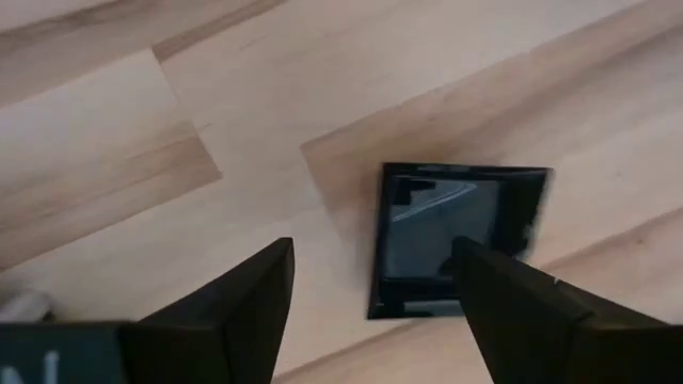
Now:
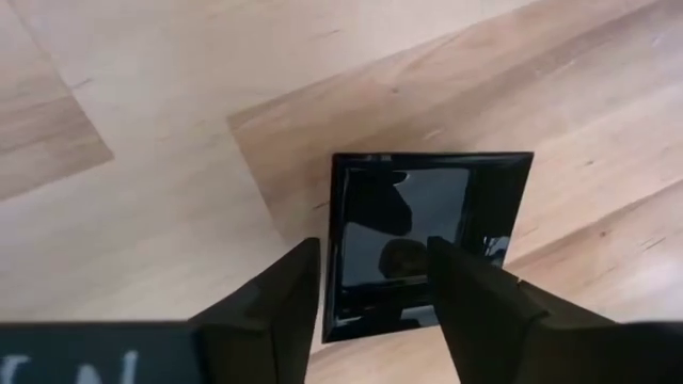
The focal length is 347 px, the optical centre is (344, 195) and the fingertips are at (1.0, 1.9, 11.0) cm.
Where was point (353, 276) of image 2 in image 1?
[395, 269]
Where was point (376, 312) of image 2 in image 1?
[413, 299]
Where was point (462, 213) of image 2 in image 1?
[492, 218]
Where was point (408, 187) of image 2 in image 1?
[445, 193]
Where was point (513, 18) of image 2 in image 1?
[531, 56]
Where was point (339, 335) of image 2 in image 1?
[382, 314]
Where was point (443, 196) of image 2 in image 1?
[475, 203]
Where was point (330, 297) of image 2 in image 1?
[374, 285]
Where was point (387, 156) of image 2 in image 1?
[427, 166]
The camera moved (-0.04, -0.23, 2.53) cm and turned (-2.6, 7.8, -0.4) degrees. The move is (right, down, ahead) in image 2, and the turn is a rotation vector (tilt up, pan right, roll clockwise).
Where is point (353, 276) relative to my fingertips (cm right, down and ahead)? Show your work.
Same point in image 1: (395, 269)
Lens distortion: small
Without the rotation = (395, 269) rotated by (2.6, -7.8, 0.4) degrees = (347, 252)
Shift in y = 252 − 276 = -24 px
Pixels from centre = 252 − 195 = 57 px
Depth = (focal length × move down − pixels from centre × move ahead) / shift = (347 × (-0.23) − 57 × 2.53) / (-24) = (-79.81 − 144.21) / (-24) = -224.02 / (-24) = 9.3 cm
Right of the camera = (x − centre x) × depth / focal length = (353 − 344) × 9.3 / 347 = 0.2 cm
Down from the camera = (y − centre y) × depth / focal length = (276 − 195) × 9.3 / 347 = 2.2 cm
Offset = (right, down, depth) − fingertips = (0.2, 2.2, 9.3) − (1.0, 1.9, 11.0) = (-0.8, 0.3, -1.7) cm
Would closing now pinch that exact spot? yes
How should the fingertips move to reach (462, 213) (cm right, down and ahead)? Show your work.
Same point in image 1: (492, 218)
Lens distortion: small
Without the rotation = (492, 218) rotated by (2.6, -7.8, 0.4) degrees = (439, 202)
Shift in x = 439 − 462 = -23 px
Pixels from centre = 439 − 344 = 95 px
Depth = (focal length × move right − pixels from centre × move ahead) / shift = (347 × (-0.04) − 95 × 2.53) / (-23) = (-13.88 − 240.35) / (-23) = -254.23 / (-23) = 11.1 cm
Right of the camera = (x − centre x) × depth / focal length = (462 − 344) × 11.1 / 347 = 3.8 cm
Down from the camera = (y − centre y) × depth / focal length = (213 − 195) × 11.1 / 347 = 0.6 cm
Offset = (right, down, depth) − fingertips = (3.8, 0.6, 11.1) − (1.0, 1.9, 11.0) = (2.8, -1.3, 0.1) cm
Would closing now pinch that exact spot? maybe
